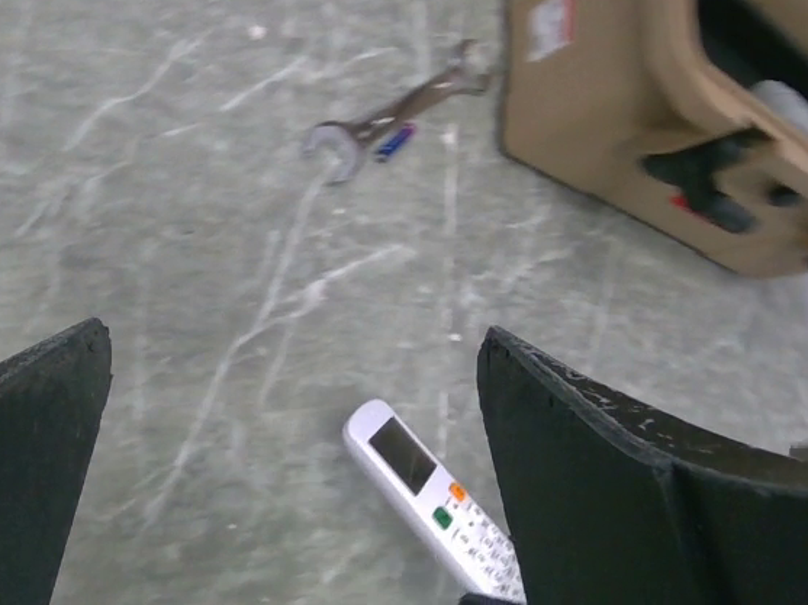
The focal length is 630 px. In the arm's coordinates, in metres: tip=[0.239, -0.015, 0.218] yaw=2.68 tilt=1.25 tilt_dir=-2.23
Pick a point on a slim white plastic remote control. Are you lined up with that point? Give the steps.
Slim white plastic remote control: at (450, 524)
Going straight down, the gripper lands at: (93, 398)
Gap right in the picture ≈ 0.163 m
Gap up in the picture ≈ -0.058 m
Picture right, in the arm's axes = (cos(yaw), sin(yaw)) = (cos(2.68), sin(2.68)) = (-0.895, 0.445)
Picture up, in the arm's axes = (-sin(yaw), cos(yaw)) = (-0.445, -0.895)
Move = gap right · picture right + gap up · picture up = 0.163 · (-0.895, 0.445) + (-0.058) · (-0.445, -0.895) = (-0.120, 0.124) m
New position = tip + move = (0.239, -0.015) + (-0.120, 0.124) = (0.119, 0.109) m
Distance to move = √((-0.120)² + 0.124²) = 0.173 m
Lined up (within 0.02 m)? 0.173 ≥ 0.02, so no
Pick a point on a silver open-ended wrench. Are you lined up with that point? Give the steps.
Silver open-ended wrench: at (463, 79)
Going straight down, the gripper lands at: (93, 398)
Gap right in the picture ≈ 0.269 m
Gap up in the picture ≈ 0.281 m
Picture right, in the arm's axes = (cos(yaw), sin(yaw)) = (cos(2.68), sin(2.68)) = (-0.895, 0.445)
Picture up, in the arm's axes = (-sin(yaw), cos(yaw)) = (-0.445, -0.895)
Move = gap right · picture right + gap up · picture up = 0.269 · (-0.895, 0.445) + 0.281 · (-0.445, -0.895) = (-0.366, -0.132) m
New position = tip + move = (0.239, -0.015) + (-0.366, -0.132) = (-0.127, -0.147) m
Distance to move = √((-0.366)² + (-0.132)²) = 0.389 m
Lined up (within 0.02 m)? 0.389 ≥ 0.02, so no
